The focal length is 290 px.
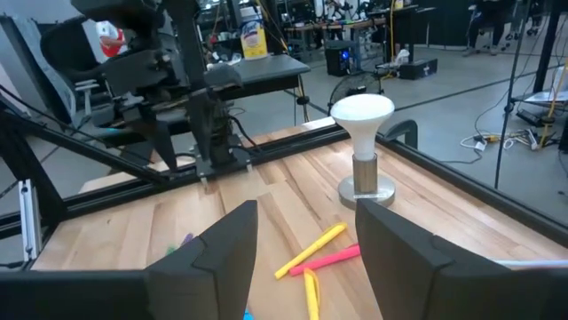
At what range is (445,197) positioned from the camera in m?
0.473

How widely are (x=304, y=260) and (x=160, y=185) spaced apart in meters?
0.397

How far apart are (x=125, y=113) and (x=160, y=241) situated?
0.246m

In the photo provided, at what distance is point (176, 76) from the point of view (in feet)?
1.088

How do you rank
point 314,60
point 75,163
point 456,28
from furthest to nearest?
point 314,60
point 456,28
point 75,163

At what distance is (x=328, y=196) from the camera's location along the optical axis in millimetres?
528

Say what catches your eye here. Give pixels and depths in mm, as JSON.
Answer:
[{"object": "bottle", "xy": [253, 38], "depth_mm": 1257}]

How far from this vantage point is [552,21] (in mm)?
2378

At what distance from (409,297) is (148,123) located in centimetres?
34.5

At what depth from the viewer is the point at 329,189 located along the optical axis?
21.59 inches

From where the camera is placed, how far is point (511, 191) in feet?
5.609

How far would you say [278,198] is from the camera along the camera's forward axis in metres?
0.548

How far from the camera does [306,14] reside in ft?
18.648

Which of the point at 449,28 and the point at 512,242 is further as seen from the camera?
the point at 449,28

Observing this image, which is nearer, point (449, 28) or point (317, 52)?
point (449, 28)

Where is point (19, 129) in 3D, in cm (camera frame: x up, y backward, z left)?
(5.9, -51.3, 47.2)

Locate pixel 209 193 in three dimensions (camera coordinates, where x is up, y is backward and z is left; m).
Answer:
(-0.066, -0.605, 0.150)

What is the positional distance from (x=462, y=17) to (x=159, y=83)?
5.865 m
